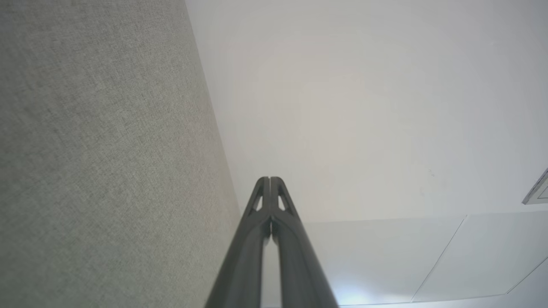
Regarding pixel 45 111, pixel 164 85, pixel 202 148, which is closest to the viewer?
pixel 45 111

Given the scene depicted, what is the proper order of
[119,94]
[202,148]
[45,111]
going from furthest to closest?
[202,148] → [119,94] → [45,111]

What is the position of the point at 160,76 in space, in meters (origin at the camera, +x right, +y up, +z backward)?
(-0.121, 0.078, -0.226)

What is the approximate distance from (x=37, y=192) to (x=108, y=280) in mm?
87

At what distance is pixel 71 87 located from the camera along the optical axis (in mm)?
129

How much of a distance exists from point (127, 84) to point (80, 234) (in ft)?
0.393

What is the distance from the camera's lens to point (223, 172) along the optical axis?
1.398ft

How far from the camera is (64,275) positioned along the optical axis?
0.124 meters

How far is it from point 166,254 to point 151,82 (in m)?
0.180

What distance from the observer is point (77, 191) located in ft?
0.438

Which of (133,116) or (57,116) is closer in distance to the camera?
(57,116)

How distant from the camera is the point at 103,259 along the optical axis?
0.150 m

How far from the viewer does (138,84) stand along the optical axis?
0.620 feet

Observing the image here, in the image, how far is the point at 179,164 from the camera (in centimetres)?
25.1

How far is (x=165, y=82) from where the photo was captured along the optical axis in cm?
23.6

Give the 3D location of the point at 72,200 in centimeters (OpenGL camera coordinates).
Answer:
(-12.9, -3.4, -13.0)

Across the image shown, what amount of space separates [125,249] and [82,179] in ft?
0.234

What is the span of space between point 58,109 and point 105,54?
0.058m

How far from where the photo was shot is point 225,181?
43.2cm

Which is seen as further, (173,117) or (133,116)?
(173,117)

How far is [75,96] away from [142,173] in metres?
0.081

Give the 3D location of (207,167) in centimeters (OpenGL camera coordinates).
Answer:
(-10.5, -3.1, -33.9)

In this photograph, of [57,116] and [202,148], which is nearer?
[57,116]
